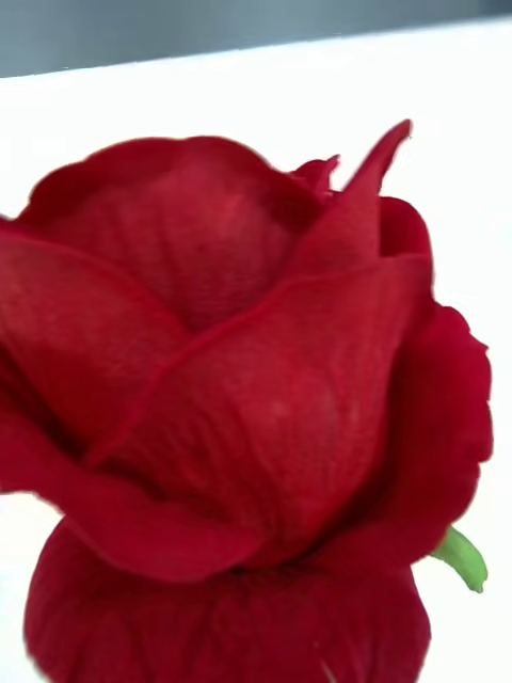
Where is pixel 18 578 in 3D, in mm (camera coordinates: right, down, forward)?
(-153, 156, 273)

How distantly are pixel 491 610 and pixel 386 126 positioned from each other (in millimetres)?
374

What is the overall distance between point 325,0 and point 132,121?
0.714ft

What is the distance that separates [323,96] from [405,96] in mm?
70

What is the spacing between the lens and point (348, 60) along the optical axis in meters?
0.346

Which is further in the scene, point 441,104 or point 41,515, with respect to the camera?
point 441,104

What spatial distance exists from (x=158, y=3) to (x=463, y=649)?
1.818 ft

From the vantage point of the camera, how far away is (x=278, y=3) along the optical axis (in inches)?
14.64

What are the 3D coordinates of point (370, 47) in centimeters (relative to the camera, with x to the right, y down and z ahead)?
(10.1, -25.0, 35.0)

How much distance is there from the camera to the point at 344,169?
1.091 feet

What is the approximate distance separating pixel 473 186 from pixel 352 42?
0.519 ft

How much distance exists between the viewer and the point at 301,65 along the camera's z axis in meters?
0.342

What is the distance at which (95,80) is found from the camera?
32.3 cm

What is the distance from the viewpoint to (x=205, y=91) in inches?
13.00

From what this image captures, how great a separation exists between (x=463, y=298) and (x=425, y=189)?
93 millimetres

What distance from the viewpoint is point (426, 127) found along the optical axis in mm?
345

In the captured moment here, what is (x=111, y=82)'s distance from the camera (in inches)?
12.74

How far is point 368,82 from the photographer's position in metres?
0.345

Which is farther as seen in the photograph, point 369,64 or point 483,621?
point 369,64

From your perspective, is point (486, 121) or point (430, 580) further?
point (486, 121)

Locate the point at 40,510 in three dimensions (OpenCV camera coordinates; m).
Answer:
(-0.141, 0.113, 0.279)
